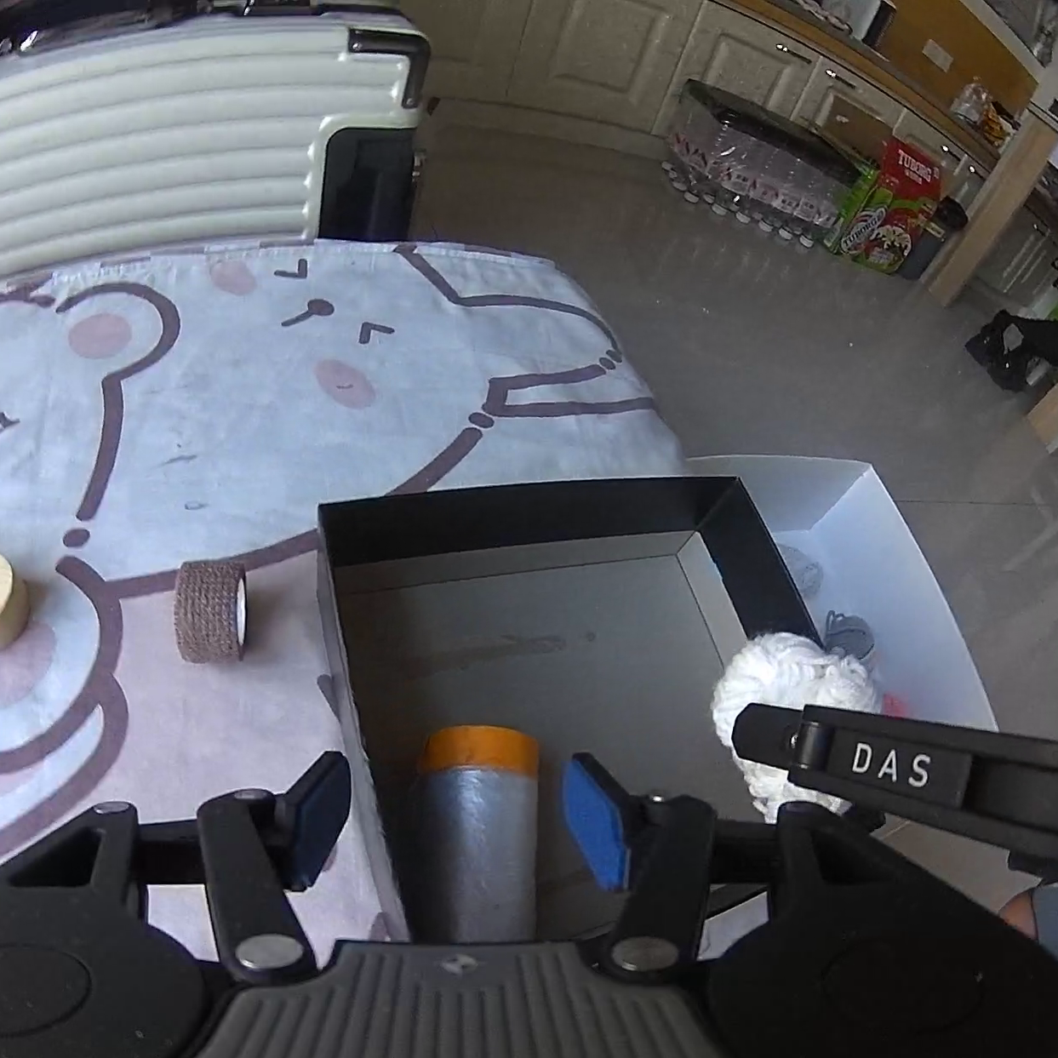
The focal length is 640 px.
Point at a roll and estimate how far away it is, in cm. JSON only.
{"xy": [478, 829], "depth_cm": 21.3}
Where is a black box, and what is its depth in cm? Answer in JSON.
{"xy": [528, 518], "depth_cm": 26.2}
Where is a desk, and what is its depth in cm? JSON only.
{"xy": [204, 408], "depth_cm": 31.8}
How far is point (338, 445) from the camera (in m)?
0.320
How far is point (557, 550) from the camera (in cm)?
29.2
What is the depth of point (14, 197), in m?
0.286
